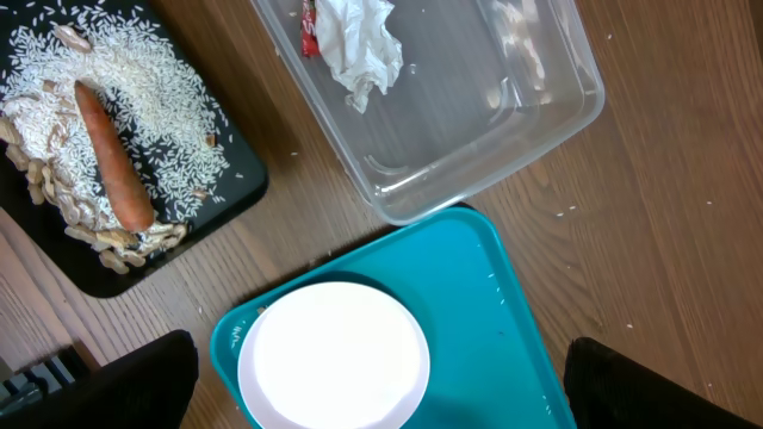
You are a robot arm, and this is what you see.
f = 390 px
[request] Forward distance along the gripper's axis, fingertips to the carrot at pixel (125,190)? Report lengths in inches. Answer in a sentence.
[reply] In the gripper's forward direction, the gap from the tips to the carrot at pixel (125,190) measures 9 in.
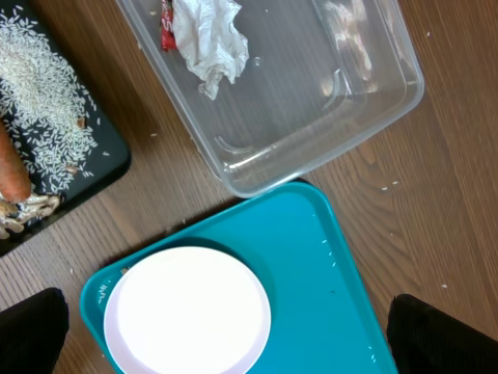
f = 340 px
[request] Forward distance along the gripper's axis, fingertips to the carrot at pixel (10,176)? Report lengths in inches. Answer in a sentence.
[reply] In the gripper's forward direction, the gap from the tips to the carrot at pixel (10,176) measures 8 in.
